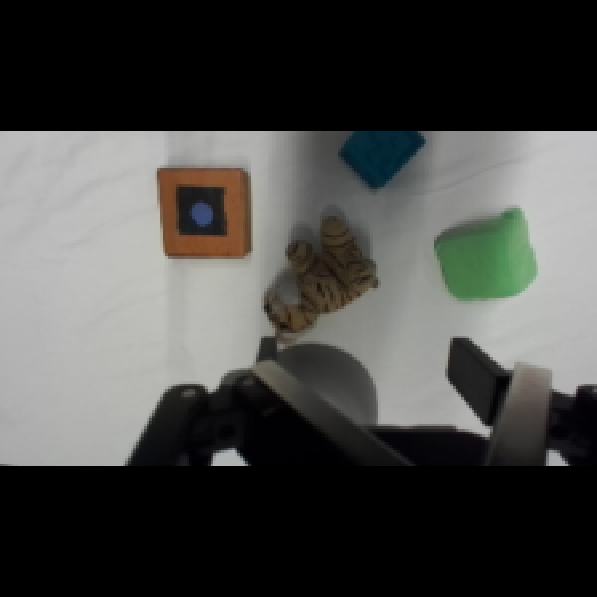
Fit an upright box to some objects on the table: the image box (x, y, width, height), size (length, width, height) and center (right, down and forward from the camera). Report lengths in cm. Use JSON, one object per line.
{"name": "tiger plush toy", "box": [264, 219, 114, 125], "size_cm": [13.1, 8.5, 7.8], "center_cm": [1.4, -1.8, 35.0]}
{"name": "green block", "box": [437, 208, 101, 93], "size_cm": [9.8, 8.6, 3.7], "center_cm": [21.4, -4.5, 36.0]}

